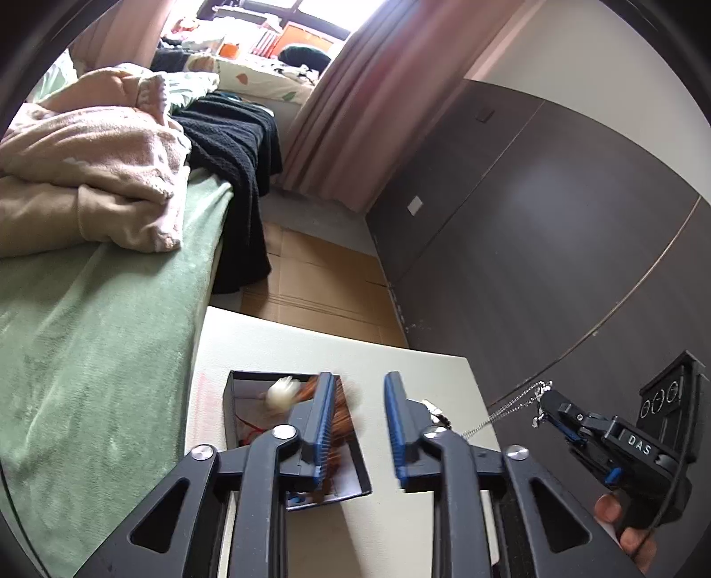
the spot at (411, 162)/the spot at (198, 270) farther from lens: The spot at (411, 162)
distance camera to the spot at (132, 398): 18 cm
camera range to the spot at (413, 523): 23 cm
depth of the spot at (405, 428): 9 cm
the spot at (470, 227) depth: 97 cm
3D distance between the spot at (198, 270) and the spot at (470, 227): 96 cm
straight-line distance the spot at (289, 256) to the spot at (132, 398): 101 cm
